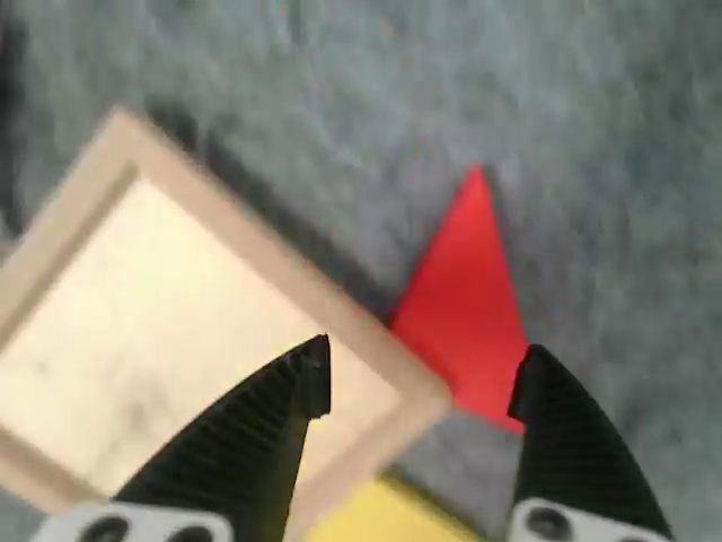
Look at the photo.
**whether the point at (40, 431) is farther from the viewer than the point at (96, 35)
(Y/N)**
Y

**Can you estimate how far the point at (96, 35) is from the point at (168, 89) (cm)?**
about 2.3 cm

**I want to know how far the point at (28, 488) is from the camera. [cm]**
about 17.0 cm

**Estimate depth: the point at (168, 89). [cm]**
about 14.4 cm

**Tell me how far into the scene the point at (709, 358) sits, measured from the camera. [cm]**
about 17.0 cm

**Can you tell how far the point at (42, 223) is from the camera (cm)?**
about 14.6 cm

